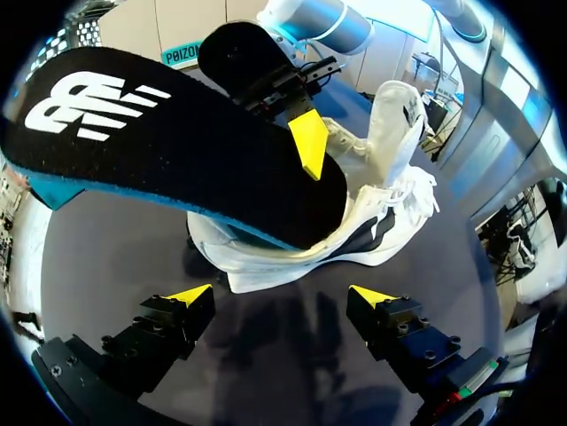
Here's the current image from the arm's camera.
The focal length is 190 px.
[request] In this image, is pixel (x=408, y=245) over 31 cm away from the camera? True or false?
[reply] False.
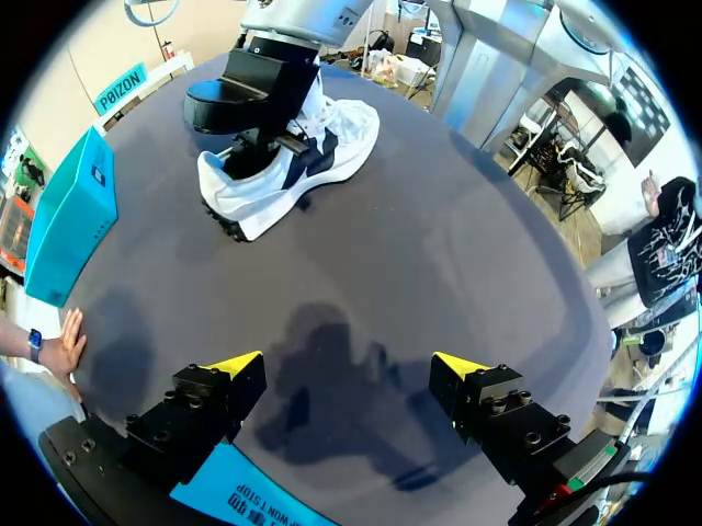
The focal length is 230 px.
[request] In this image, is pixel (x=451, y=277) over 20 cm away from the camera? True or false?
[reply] True.
